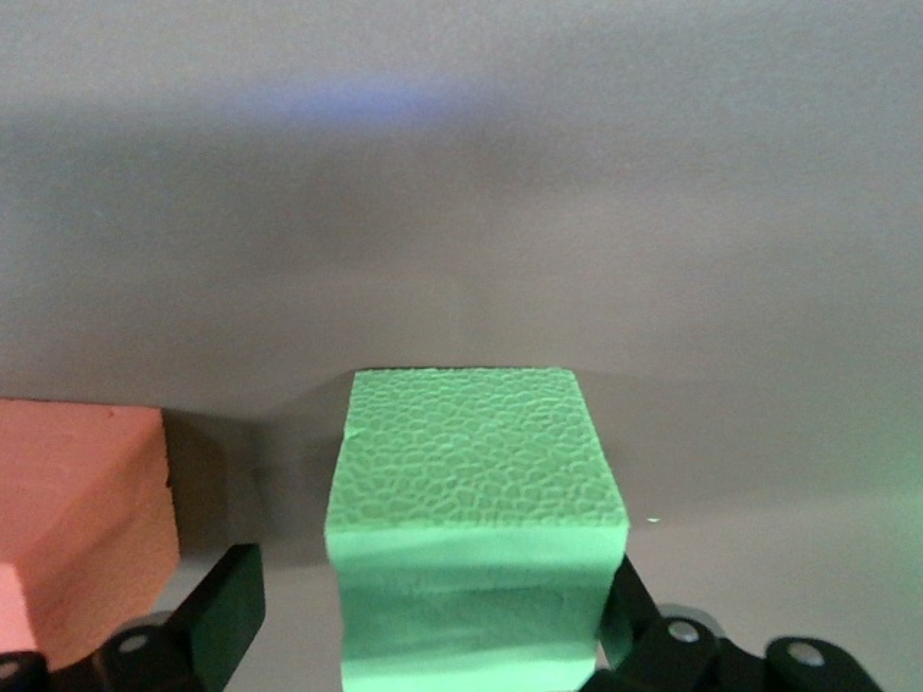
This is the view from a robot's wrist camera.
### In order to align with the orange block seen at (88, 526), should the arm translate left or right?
left

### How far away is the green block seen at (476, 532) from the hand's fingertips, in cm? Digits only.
6.0

